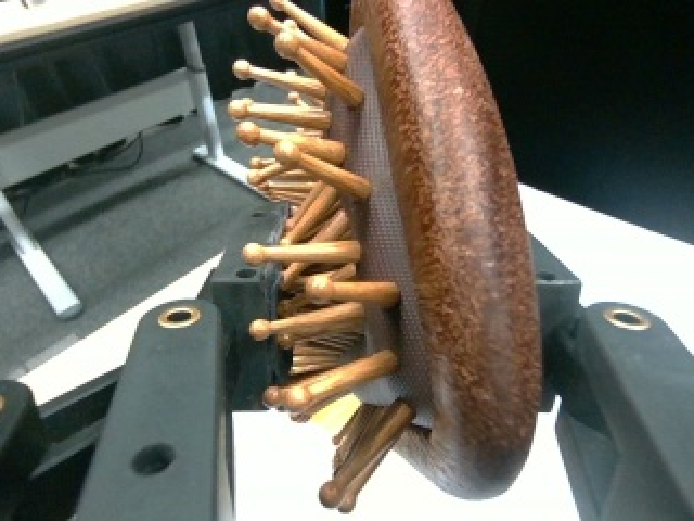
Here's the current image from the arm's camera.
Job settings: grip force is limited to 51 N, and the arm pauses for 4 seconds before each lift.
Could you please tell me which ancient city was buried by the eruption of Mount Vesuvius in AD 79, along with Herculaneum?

Pompeii

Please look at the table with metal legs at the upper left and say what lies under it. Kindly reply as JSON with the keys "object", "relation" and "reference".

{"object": "grey floor", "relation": "under", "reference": "table with metal legs"}

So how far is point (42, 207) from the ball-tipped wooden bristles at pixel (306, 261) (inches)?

Going straight from point (42, 207) to the ball-tipped wooden bristles at pixel (306, 261) covers 77.0 in.

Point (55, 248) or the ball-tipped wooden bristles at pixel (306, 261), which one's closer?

Out of the ball-tipped wooden bristles at pixel (306, 261) and point (55, 248), closest to the camera is the ball-tipped wooden bristles at pixel (306, 261).

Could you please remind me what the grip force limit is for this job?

51 N

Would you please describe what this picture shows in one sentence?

A brown wooden hairbrush with round-tipped wooden bristles is seen side-on between dark gripper fingers above a white surface, with a table and grey floor in the background.

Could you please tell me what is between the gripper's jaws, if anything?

A wooden hairbrush

